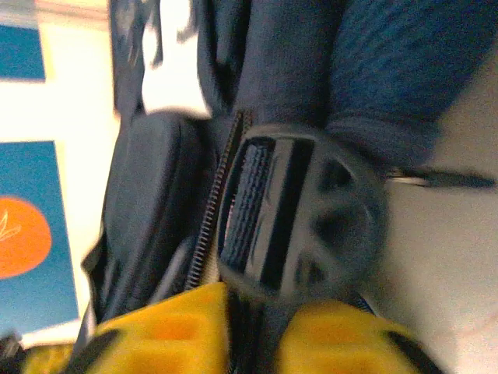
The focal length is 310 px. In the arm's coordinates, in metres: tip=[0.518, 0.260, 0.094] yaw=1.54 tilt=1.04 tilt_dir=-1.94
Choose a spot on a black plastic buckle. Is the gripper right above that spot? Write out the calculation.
Black plastic buckle: pixel (299, 226)
Where the gripper would land: (397, 249)
Gap right in the image ≈ 0.018 m, after correcting for the viewing angle (in raw pixels, the point is left of the landing spot)
Gap up in the image ≈ 0.027 m
Image right, in the arm's axes = (cos(yaw), sin(yaw)) = (cos(1.54), sin(1.54)) = (0.031, 1.000)
Image up, in the arm's axes = (-sin(yaw), cos(yaw)) = (-1.000, 0.031)
Move = gap right * image right + gap up * image up = 0.018 * (0.031, 1.000) + 0.027 * (-1.000, 0.031) = (-0.026, 0.019) m
Target = tip + move = (0.518, 0.260) + (-0.026, 0.019) = (0.492, 0.279) m
Length of the move = sqrt((-0.026)^2 + 0.019^2) = 0.032 m
Lined up (within 0.02 m)? 0.032 >= 0.02, so no
